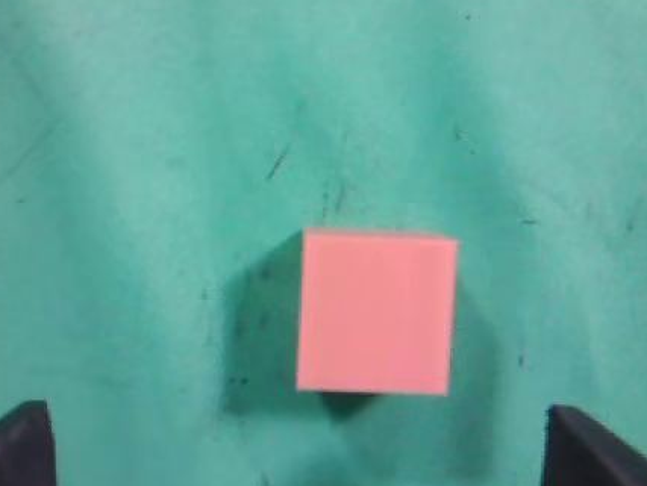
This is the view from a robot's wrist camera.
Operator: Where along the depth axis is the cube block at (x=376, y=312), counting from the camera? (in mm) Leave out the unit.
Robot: 149
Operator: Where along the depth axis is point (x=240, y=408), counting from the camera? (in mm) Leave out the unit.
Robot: 180
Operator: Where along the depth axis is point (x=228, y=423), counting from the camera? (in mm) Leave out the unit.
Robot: 180
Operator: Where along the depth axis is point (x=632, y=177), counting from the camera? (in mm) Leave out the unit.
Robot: 180
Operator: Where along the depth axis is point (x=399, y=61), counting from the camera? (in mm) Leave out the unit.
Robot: 177
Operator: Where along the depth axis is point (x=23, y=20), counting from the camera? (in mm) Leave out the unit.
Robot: 175
